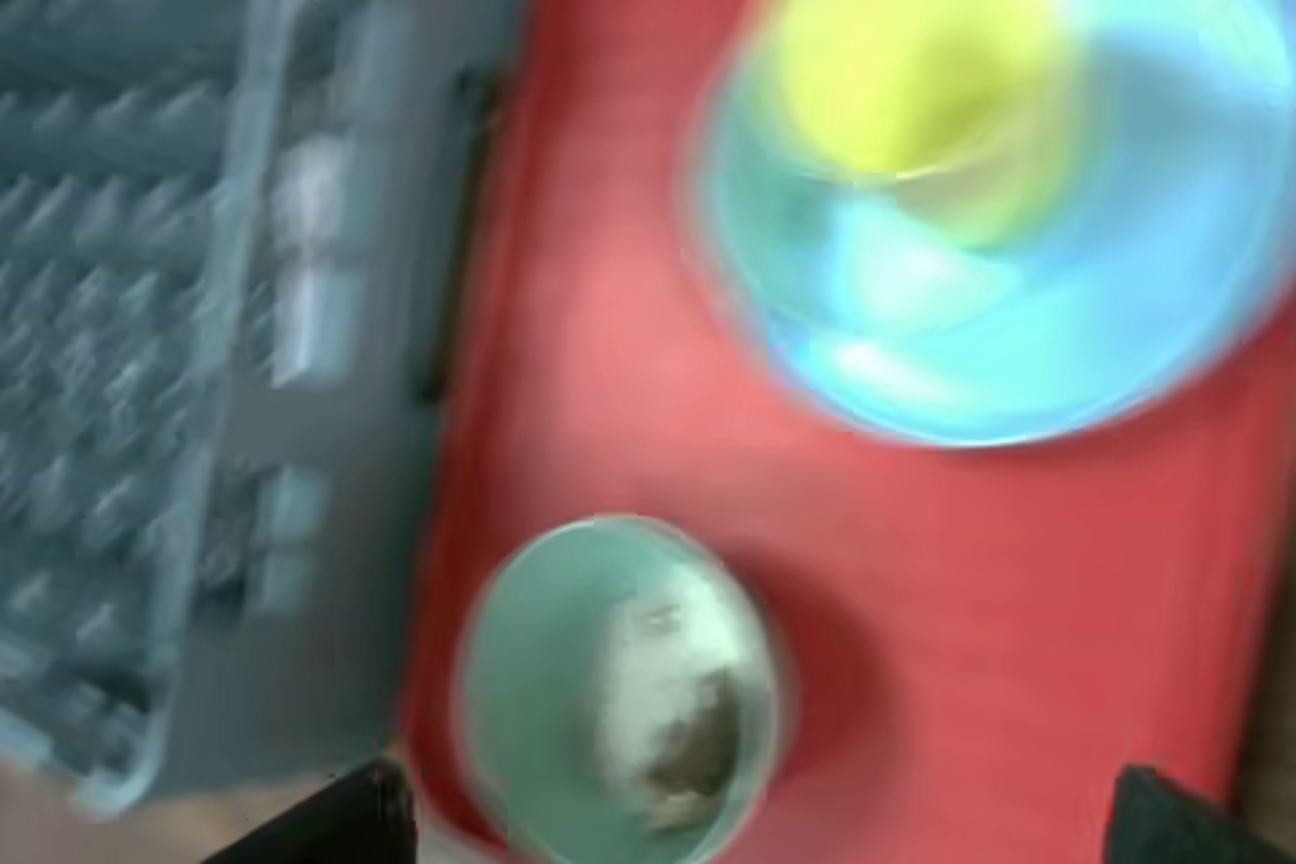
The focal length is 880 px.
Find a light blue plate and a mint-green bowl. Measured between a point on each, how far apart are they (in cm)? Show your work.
Light blue plate: pixel (957, 346), depth ≈ 28.8 cm
Mint-green bowl: pixel (565, 822), depth ≈ 31.4 cm
Gap across the image ≈ 21.4 cm
Depth gap = 31.4 - 28.8 = 2.6 cm
Distance = √(gap across the image² + depth gap²) = √(21.4² + 2.6²) = 21.6 cm
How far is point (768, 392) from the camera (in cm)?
32.2
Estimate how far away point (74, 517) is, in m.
0.483
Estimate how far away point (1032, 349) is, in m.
0.278
